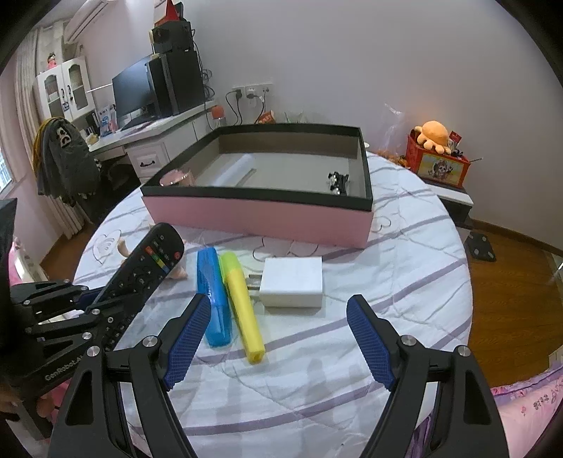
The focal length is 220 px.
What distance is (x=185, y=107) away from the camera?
0.935m

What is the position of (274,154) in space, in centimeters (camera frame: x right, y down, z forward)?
(-0.5, -16.3, 38.4)

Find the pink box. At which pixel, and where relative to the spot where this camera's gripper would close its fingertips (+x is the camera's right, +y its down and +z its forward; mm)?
[260, 215], offset (-18, -63, 88)

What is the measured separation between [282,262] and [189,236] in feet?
0.433

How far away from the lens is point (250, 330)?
143 mm

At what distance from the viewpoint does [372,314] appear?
91 millimetres

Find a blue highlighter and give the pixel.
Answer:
(213,299)

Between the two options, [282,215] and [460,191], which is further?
[460,191]

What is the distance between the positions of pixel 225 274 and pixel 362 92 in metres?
1.163

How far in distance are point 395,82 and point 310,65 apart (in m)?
0.453

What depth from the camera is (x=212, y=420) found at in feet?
0.351

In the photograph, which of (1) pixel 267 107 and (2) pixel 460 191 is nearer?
(2) pixel 460 191

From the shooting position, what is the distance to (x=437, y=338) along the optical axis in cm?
13.0

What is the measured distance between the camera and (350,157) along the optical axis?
35.3 centimetres

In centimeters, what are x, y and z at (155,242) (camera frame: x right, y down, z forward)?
(-10.1, 0.1, 16.0)

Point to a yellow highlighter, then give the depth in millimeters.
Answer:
(243, 307), 156 millimeters

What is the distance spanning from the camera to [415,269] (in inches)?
7.17

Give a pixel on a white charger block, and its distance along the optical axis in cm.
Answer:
[291, 282], 16.8 cm

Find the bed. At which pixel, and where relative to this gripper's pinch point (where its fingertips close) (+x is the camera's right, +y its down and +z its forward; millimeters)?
(351,352), offset (53, 45, 9)

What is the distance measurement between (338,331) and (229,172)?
0.257 metres

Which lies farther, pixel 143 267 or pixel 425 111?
pixel 425 111

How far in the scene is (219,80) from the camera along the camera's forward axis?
3.367 feet
